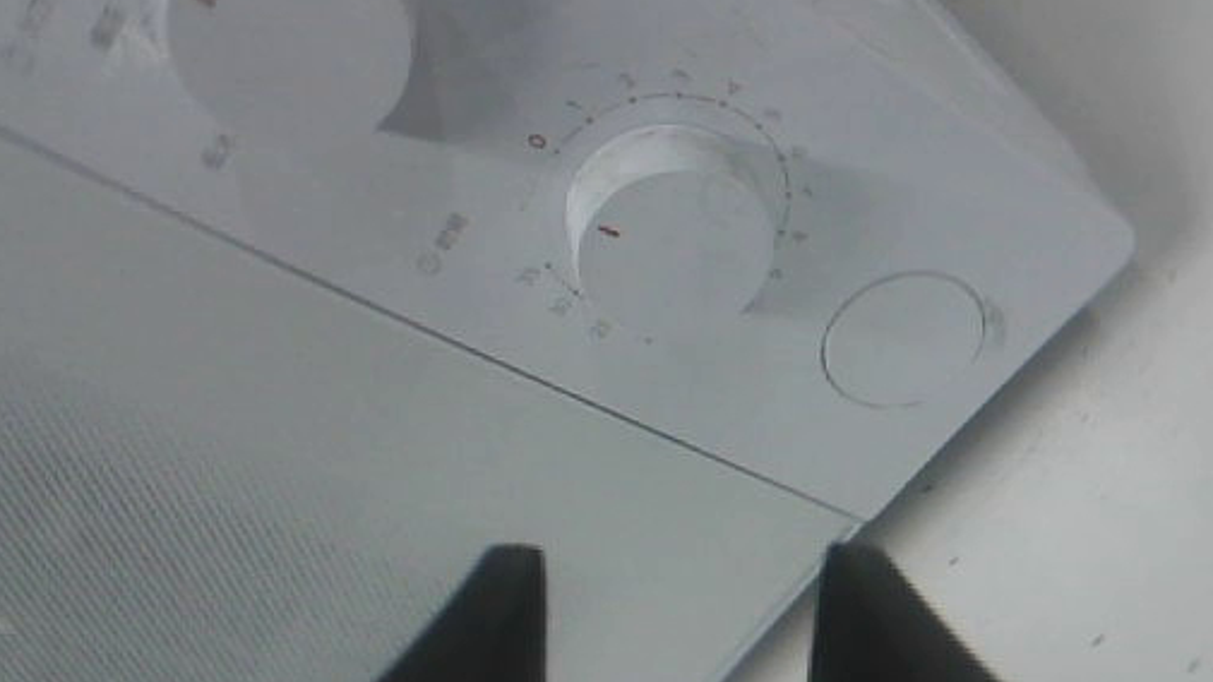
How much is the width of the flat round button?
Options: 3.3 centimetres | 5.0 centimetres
3.3 centimetres

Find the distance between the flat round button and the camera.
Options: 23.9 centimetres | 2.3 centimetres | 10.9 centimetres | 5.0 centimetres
23.9 centimetres

